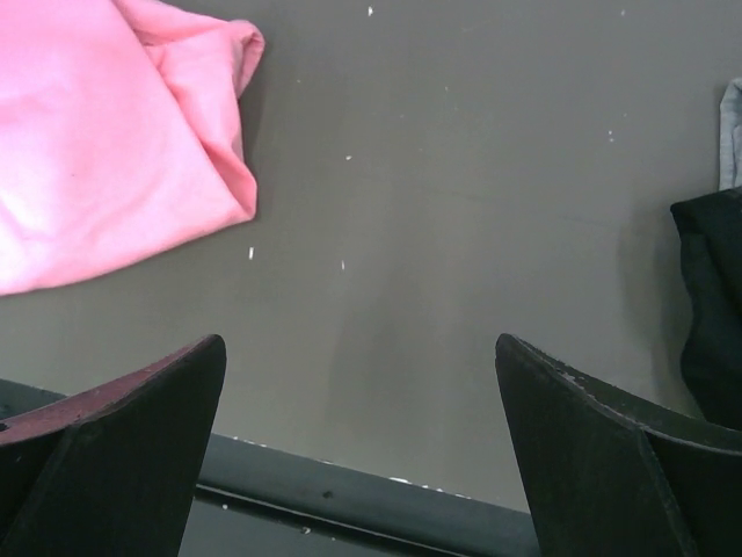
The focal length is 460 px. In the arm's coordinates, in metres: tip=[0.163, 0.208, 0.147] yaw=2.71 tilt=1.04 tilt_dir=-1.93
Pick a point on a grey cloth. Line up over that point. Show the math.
Grey cloth: pixel (730, 145)
Going straight down, the gripper lands at: (386, 351)
Error right in the picture ≈ 0.212 m
Error up in the picture ≈ 0.125 m
Picture right, in the arm's axes = (cos(yaw), sin(yaw)) = (cos(2.71), sin(2.71)) = (-0.908, 0.418)
Picture up, in the arm's axes = (-sin(yaw), cos(yaw)) = (-0.418, -0.908)
Move = error right × picture right + error up × picture up = 0.212 × (-0.908, 0.418) + 0.125 × (-0.418, -0.908) = (-0.245, -0.025) m
Target = tip + move = (0.163, 0.208) + (-0.245, -0.025) = (-0.082, 0.183) m
Length of the move = √((-0.245)² + (-0.025)²) = 0.246 m
Lined up to begin with (within 0.02 m)? 0.246 ≥ 0.02, so no
